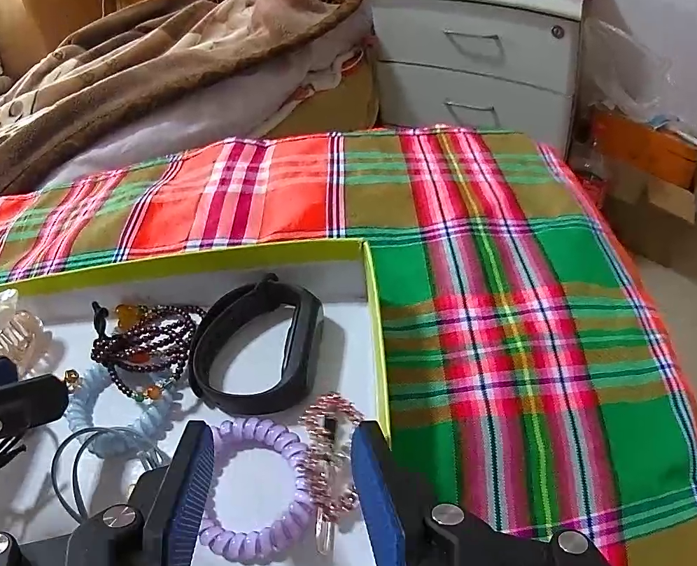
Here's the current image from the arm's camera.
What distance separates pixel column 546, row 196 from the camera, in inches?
Its depth is about 10.2in.

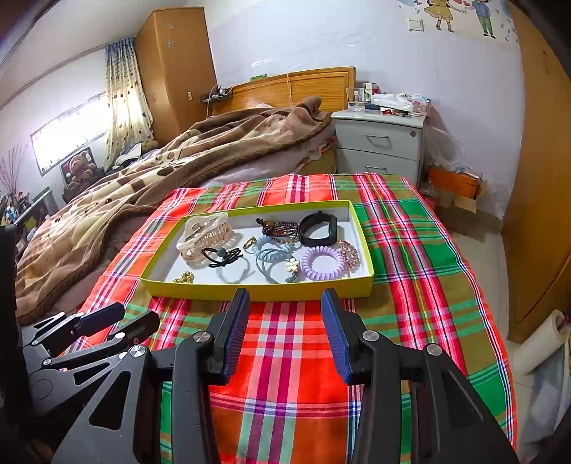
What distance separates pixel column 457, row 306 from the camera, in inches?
Its depth is about 7.0in.

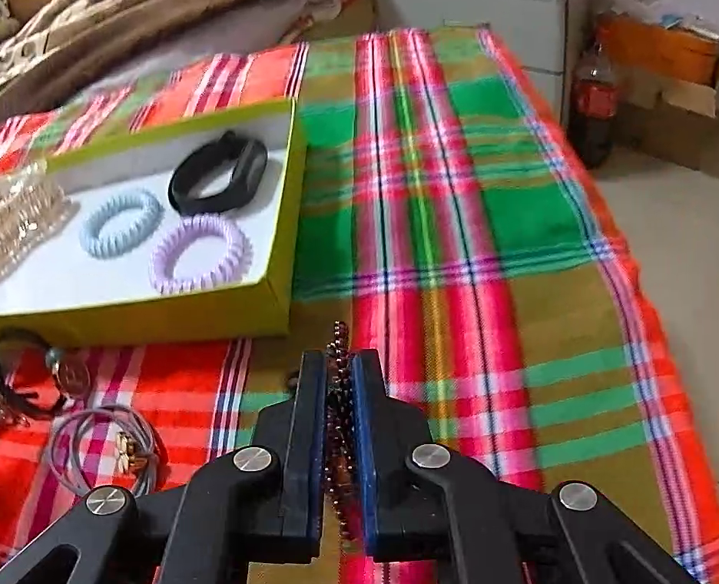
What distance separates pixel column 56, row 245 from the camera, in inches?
Its depth is about 10.3in.

